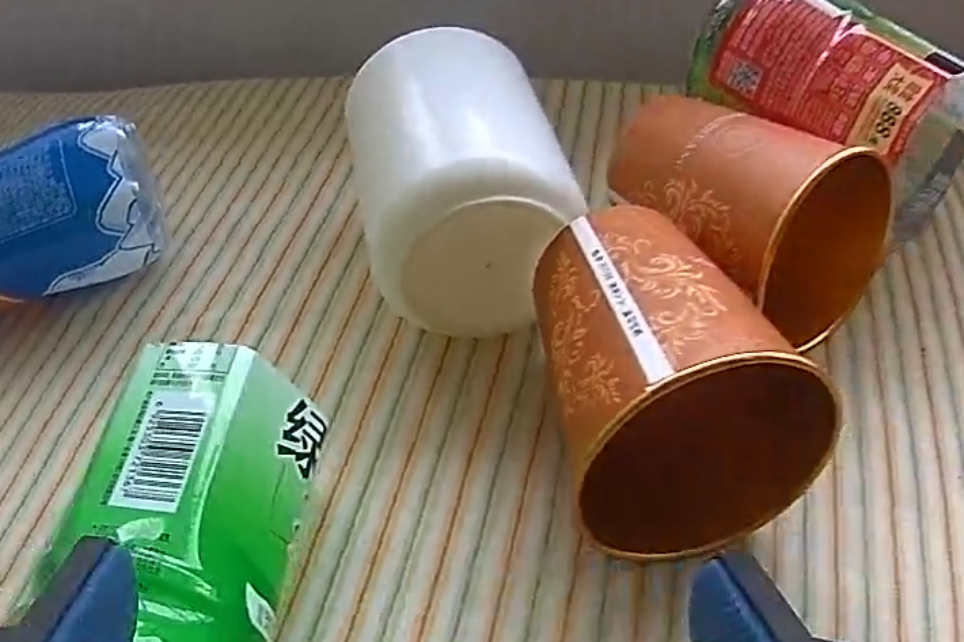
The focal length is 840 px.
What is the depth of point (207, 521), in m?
0.182
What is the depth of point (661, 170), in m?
0.264
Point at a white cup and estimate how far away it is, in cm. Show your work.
Pixel: (469, 179)
Edge pixels: (358, 203), (568, 159)
Apparent size = sqrt((568 - 358)^2 + (203 - 159)^2) = 215 px
Actual size ≈ 6.7 cm
Depth = focal length * actual size / apparent size = 840 * 6.7 / 215 = 26.2 cm
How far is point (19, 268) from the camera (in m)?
0.296
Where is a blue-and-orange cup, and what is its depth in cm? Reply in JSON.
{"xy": [7, 247], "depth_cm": 29.1}
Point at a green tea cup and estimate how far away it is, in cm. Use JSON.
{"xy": [197, 532], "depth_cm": 17.8}
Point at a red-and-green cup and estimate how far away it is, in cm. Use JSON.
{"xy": [835, 84], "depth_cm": 25.3}
